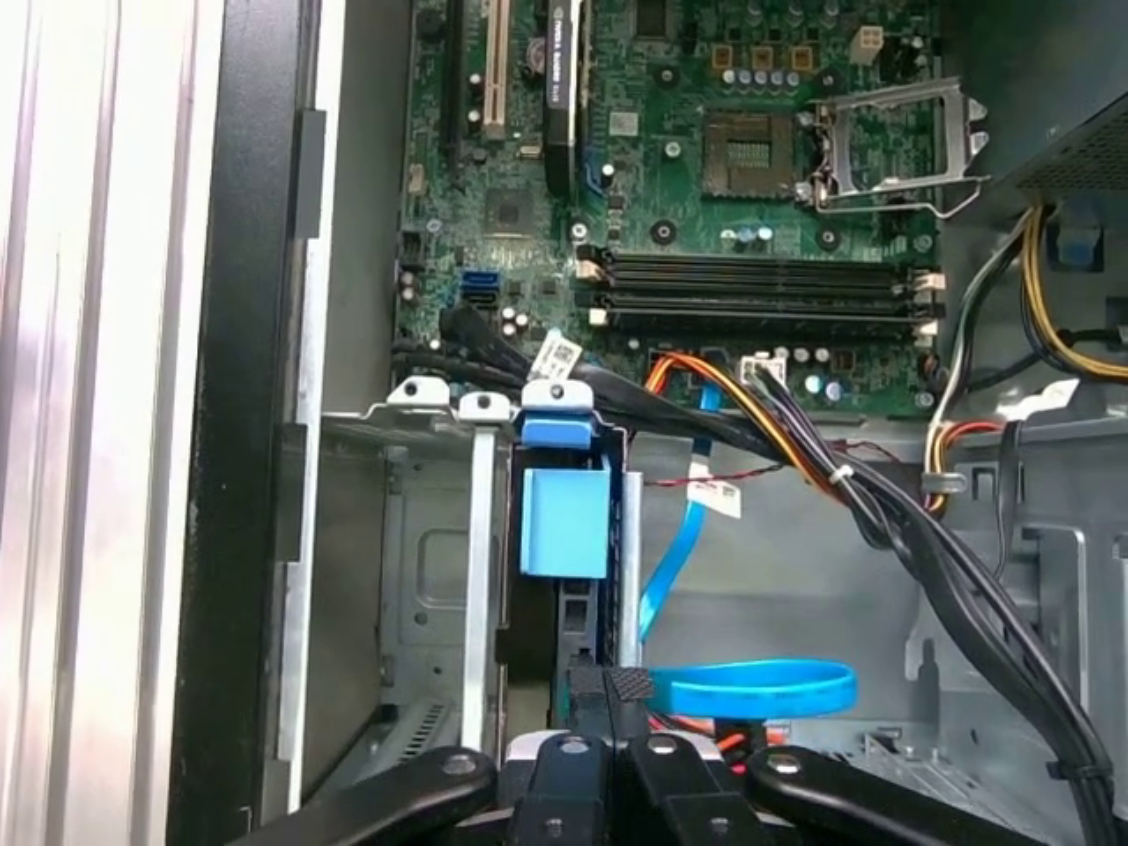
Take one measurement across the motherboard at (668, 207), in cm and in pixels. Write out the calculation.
Actual size ≈ 23.0 cm
Opposite edges: (402, 207), (924, 207)
Size in the image = 924 - 402 = 522 px
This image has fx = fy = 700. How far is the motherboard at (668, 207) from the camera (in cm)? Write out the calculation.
Distance = focal length × actual size / size in the image = 700 × 23.0 / 522 = 30.8 cm
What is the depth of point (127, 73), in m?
0.349
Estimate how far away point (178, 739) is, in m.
0.151
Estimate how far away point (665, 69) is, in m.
0.324
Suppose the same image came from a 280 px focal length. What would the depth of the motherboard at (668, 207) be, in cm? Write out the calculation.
Distance = focal length × actual size / size in the image = 280 × 23.0 / 522 = 12.3 cm
